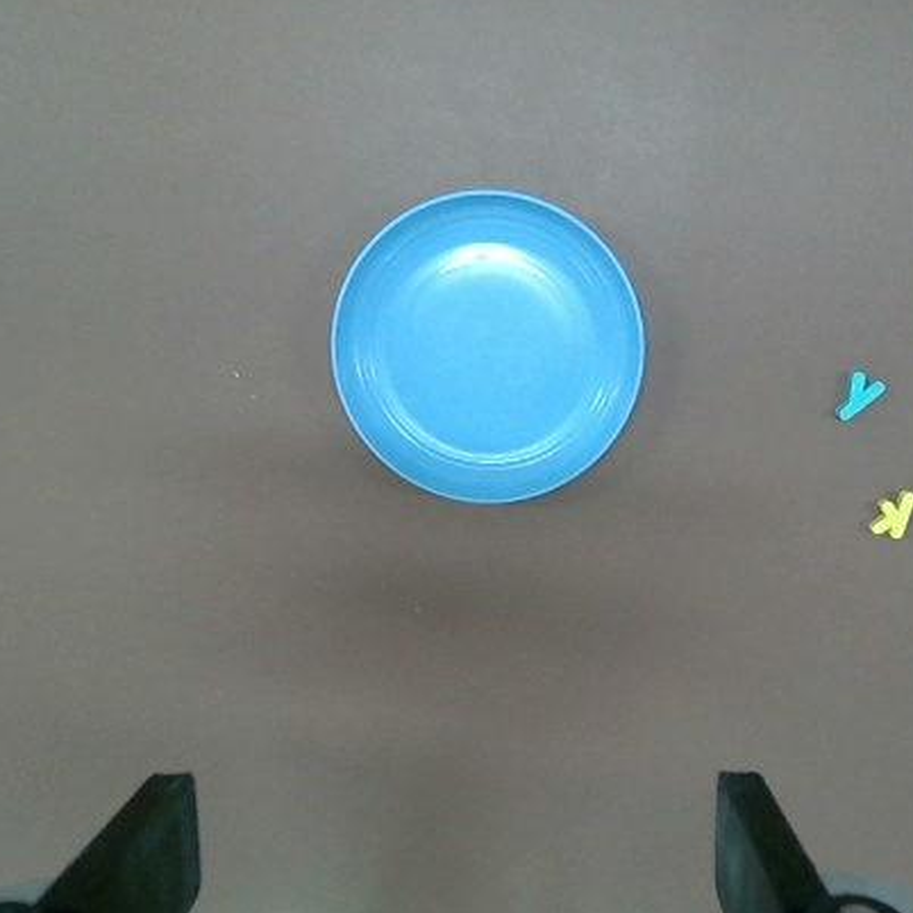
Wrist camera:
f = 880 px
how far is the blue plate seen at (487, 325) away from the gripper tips 430 millimeters.
